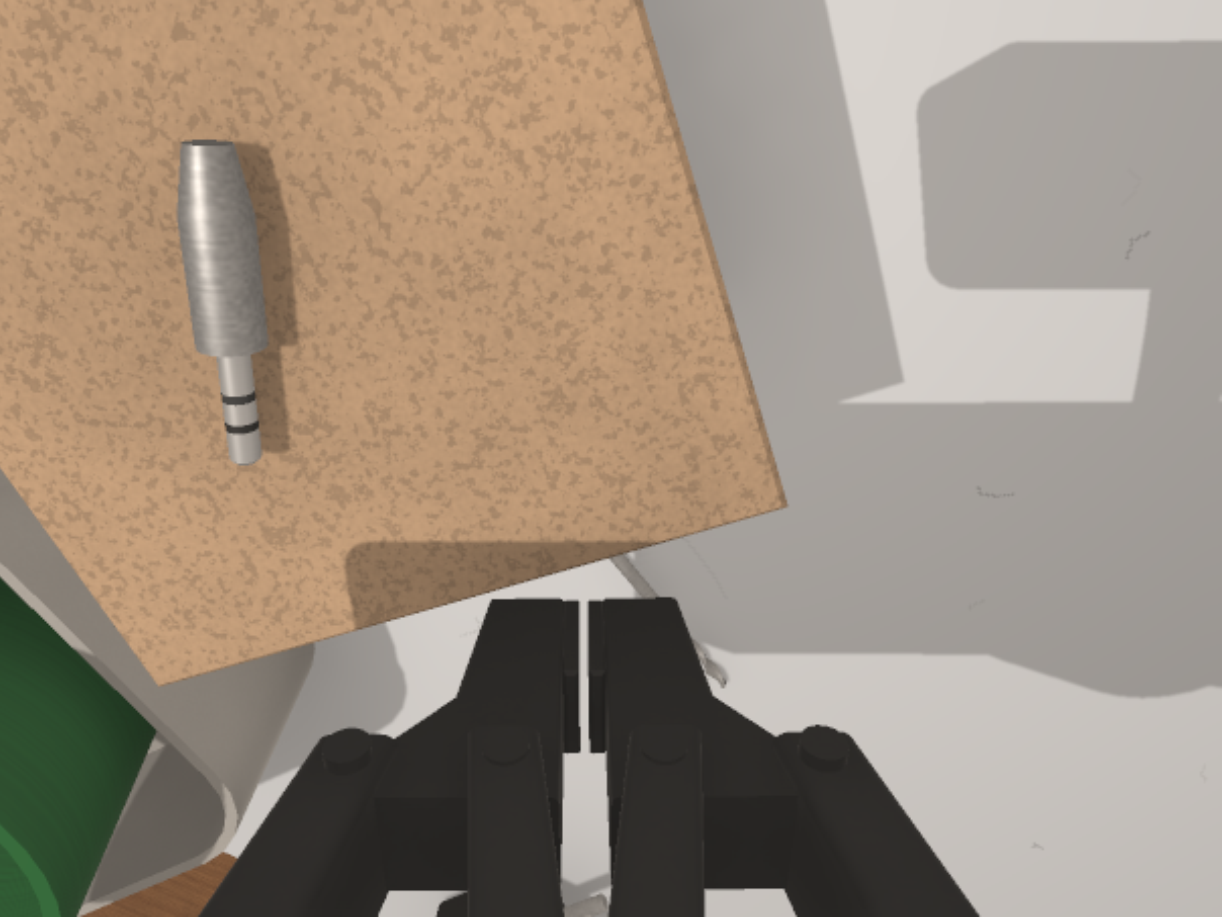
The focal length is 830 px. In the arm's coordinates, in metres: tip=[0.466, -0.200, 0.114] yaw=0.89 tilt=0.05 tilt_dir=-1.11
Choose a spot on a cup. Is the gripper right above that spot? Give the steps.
Cup: at (17, 754)
Spot straight below the gripper: (588, 391)
Error right in the image ≈ -0.095 m
Error up in the image ≈ -0.034 m
Image right, in the arm's axes = (cos(yaw), sin(yaw)) = (cos(0.89), sin(0.89)) = (0.629, 0.777)
Image up, in the arm's axes = (-sin(yaw), cos(yaw)) = (-0.777, 0.629)
Move = error right × image right + error up × image up = -0.095 × (0.629, 0.777) + (-0.034) × (-0.777, 0.629) = (-0.033, -0.095) m
Target = tip + move = (0.466, -0.200) + (-0.033, -0.095) = (0.433, -0.295) m
Distance to move = √((-0.033)² + (-0.095)²) = 0.101 m
Lined up (within 0.02 m)? 0.101 ≥ 0.02, so no
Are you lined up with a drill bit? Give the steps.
Drill bit: at (648, 590)
Spot straight below the gripper: (588, 391)
Error right in the image ≈ 0.015 m
Error up in the image ≈ -0.051 m
Image right, in the arm's axes = (cos(yaw), sin(yaw)) = (cos(0.89), sin(0.89)) = (0.629, 0.777)
Image up, in the arm's axes = (-sin(yaw), cos(yaw)) = (-0.777, 0.629)
Move = error right × image right + error up × image up = 0.015 × (0.629, 0.777) + (-0.051) × (-0.777, 0.629) = (0.049, -0.020) m
Target = tip + move = (0.466, -0.200) + (0.049, -0.020) = (0.515, -0.220) m
Distance to move = √(0.049² + (-0.020)²) = 0.053 m
Lined up (within 0.02 m)? 0.053 ≥ 0.02, so no
